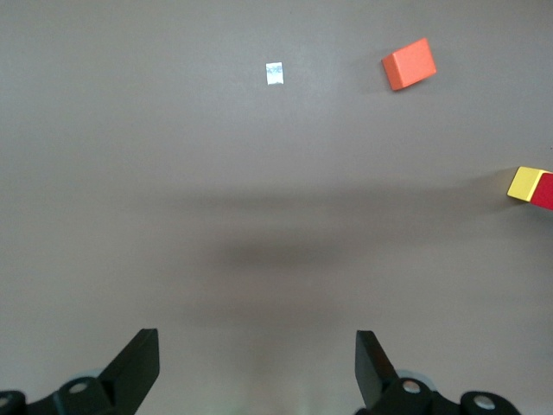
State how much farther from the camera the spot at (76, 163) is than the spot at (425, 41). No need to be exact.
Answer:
approx. 86 mm
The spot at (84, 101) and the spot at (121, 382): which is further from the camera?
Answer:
the spot at (84, 101)
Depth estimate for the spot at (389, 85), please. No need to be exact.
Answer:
approx. 505 mm
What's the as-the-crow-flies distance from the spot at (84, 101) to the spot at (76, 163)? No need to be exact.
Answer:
approx. 99 mm
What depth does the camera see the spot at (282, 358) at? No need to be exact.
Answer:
approx. 630 mm
